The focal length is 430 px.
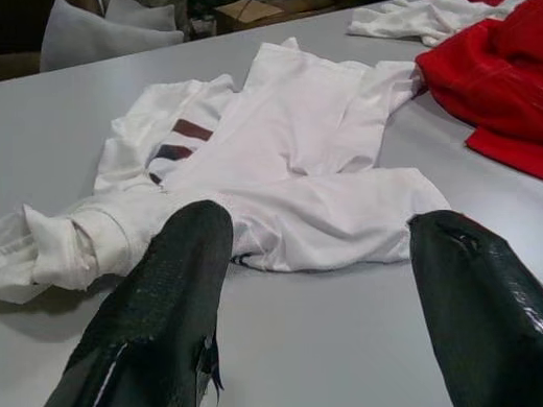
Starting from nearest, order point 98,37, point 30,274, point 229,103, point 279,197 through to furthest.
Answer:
point 30,274, point 279,197, point 229,103, point 98,37

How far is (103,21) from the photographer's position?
3.609ft

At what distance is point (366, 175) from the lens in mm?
299

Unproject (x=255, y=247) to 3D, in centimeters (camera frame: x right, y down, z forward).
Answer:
(-0.9, 2.6, 25.1)

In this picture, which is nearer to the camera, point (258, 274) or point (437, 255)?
point (437, 255)

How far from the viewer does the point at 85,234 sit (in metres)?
0.215

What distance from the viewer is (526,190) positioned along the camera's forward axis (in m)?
0.296

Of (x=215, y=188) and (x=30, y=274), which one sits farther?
(x=215, y=188)

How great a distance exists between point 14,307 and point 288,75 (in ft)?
1.141

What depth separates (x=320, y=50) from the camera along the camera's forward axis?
576mm

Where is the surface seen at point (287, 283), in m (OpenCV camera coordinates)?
(0.009, 0.045, 0.241)

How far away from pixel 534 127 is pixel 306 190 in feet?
0.670

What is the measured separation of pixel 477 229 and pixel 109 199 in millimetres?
213

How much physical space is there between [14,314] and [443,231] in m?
0.237

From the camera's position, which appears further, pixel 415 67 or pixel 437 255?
pixel 415 67

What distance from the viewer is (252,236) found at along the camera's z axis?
252 millimetres

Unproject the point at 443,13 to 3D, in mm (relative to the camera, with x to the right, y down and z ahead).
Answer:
(246, -273, 589)

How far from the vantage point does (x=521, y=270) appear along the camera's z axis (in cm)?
6.8

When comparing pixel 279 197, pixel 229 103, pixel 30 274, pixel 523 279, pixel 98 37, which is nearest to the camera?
pixel 523 279

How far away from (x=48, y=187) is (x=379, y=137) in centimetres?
27.7

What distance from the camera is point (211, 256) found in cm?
8.7

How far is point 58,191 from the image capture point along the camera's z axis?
338 mm

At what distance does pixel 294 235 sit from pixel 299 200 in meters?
0.028
